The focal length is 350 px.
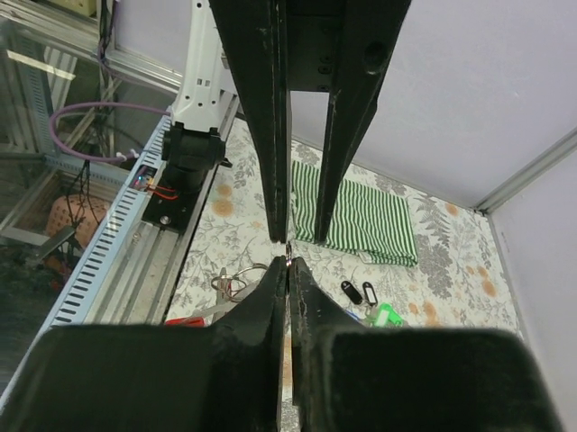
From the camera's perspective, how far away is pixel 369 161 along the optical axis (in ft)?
3.007

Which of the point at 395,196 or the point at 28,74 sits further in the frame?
the point at 395,196

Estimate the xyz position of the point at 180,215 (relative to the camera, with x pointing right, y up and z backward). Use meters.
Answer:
(-0.180, 0.007, -0.574)

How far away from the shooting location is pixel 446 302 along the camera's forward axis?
70.1 cm

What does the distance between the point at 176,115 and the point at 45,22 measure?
1.652 ft

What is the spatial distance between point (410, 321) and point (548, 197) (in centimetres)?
48.8

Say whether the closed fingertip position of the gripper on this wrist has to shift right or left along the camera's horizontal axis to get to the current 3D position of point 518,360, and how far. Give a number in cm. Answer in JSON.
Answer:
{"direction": "right", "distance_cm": 2.2}

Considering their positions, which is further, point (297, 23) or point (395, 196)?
point (395, 196)

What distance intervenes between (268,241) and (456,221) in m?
0.517

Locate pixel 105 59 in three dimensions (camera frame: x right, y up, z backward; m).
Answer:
(-0.386, 0.332, -0.723)

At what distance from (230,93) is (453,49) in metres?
0.476

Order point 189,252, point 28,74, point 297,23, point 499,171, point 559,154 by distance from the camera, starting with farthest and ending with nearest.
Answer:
1. point 499,171
2. point 559,154
3. point 28,74
4. point 189,252
5. point 297,23

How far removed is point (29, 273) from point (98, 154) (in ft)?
0.756

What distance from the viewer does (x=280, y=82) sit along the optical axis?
12.1 cm

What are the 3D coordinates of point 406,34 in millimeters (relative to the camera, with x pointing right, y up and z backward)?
(219, 356, -670)

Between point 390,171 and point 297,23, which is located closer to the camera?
point 297,23

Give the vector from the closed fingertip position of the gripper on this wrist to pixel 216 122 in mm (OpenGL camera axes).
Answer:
(-104, 155, -345)

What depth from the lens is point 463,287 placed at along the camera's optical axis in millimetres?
746

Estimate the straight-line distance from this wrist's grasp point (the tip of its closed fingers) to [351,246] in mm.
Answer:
532

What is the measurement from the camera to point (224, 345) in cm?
3.4

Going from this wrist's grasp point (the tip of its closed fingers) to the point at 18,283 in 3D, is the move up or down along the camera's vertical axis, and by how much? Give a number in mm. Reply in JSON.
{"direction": "down", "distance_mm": 60}

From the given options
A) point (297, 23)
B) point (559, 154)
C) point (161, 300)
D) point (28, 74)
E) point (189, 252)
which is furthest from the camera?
point (559, 154)

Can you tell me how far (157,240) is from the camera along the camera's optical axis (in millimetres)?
541

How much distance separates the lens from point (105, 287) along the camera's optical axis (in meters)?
0.473

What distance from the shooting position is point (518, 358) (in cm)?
3.3

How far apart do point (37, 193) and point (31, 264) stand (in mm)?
117

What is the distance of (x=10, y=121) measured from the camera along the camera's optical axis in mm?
561
